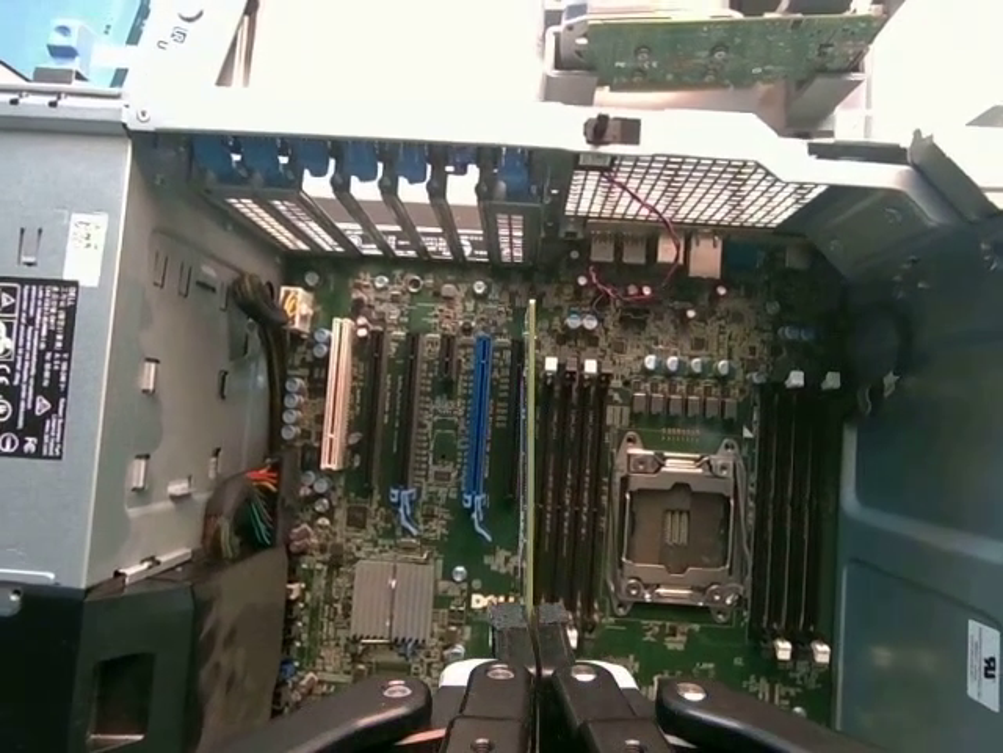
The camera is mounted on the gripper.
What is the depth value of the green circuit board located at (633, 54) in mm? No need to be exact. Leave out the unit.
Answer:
333
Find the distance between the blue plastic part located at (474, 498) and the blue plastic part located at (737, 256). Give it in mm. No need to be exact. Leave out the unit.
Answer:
203
